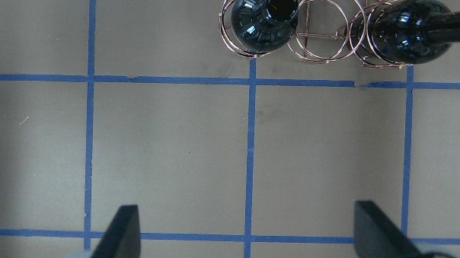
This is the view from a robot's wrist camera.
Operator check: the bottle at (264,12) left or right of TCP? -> right
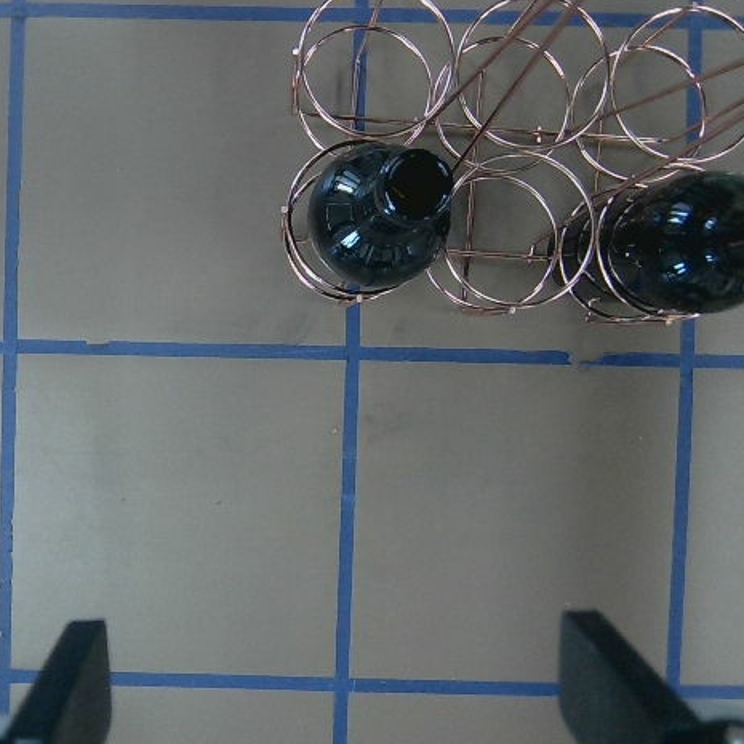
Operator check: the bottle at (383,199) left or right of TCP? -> right
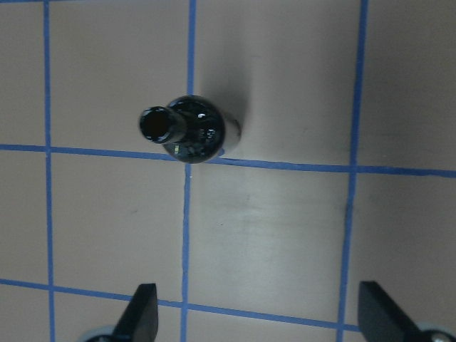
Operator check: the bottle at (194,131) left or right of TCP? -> left
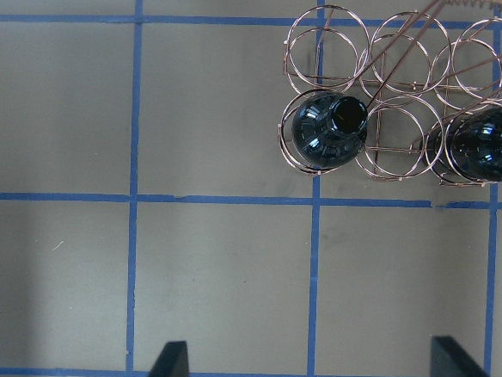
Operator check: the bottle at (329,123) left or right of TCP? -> right
